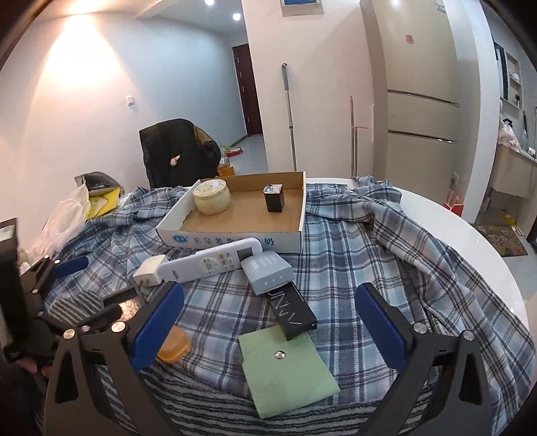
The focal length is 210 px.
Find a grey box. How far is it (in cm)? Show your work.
Location: (266, 268)
Opposite edges: (247, 279), (286, 262)
Size in pixels = √((286 − 247)² + (279 − 262)²) = 43 px
Real size ≈ 4.8 cm
Distance = focal length × real size ÷ size in pixels = 210 × 4.8 ÷ 43 = 23.4 cm
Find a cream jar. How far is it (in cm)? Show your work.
Location: (211, 196)
Opposite edges: (194, 201), (230, 192)
Size in pixels = √((230 − 194)² + (201 − 192)²) = 37 px
Real size ≈ 7.2 cm
Distance = focal length × real size ÷ size in pixels = 210 × 7.2 ÷ 37 = 40.9 cm
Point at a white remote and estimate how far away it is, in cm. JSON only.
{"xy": [211, 260], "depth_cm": 25.9}
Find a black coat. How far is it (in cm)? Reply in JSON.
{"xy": [178, 148], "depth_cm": 140.5}
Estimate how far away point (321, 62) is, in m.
1.18
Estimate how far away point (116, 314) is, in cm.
15.0
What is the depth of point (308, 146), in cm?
162.2
